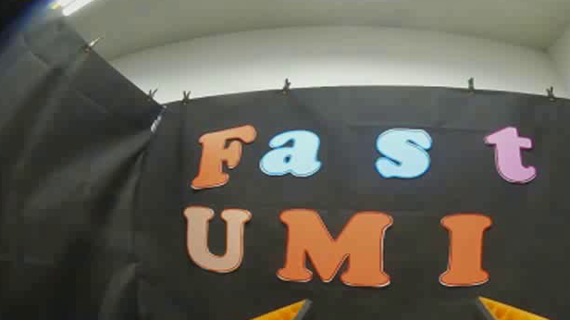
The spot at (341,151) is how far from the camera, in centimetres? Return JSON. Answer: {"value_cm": 105.3}
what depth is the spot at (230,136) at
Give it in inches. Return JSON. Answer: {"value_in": 49.0}
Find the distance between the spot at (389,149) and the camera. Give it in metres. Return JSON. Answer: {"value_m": 0.998}
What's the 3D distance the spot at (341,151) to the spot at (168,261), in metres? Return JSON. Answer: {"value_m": 0.868}
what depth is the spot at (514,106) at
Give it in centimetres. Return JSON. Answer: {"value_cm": 91.7}
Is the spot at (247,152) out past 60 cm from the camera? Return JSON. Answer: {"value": true}
